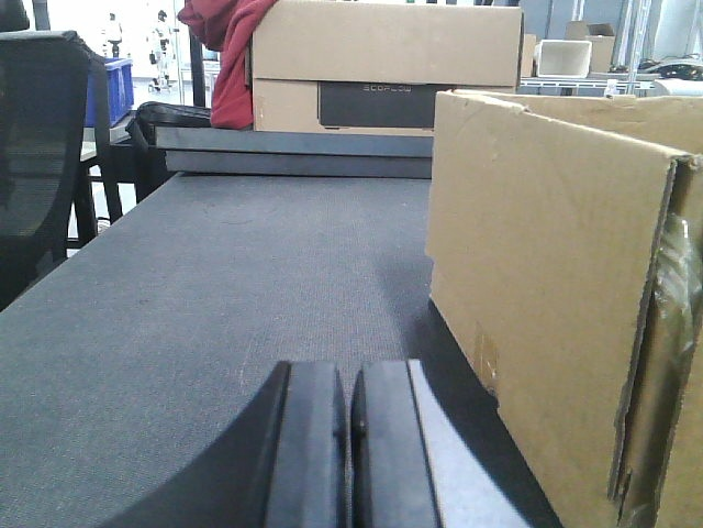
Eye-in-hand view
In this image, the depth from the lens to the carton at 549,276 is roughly 267 millimeters.
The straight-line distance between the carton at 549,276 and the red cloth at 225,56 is 800 millimeters.
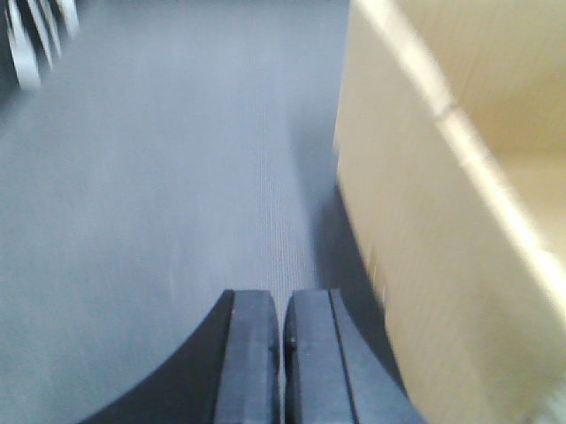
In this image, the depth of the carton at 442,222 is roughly 220 millimeters.
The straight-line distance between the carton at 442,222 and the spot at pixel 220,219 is 249 millimeters.
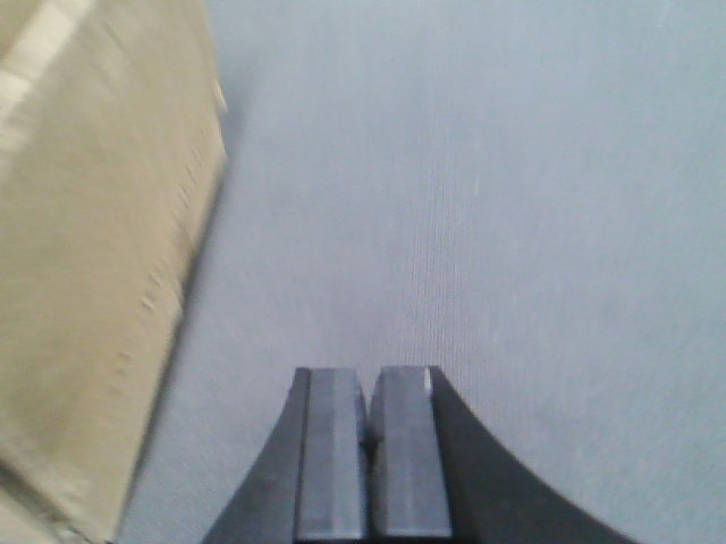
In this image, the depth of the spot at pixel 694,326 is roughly 375 millimeters.
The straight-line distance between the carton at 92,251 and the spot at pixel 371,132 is 333 millimeters.
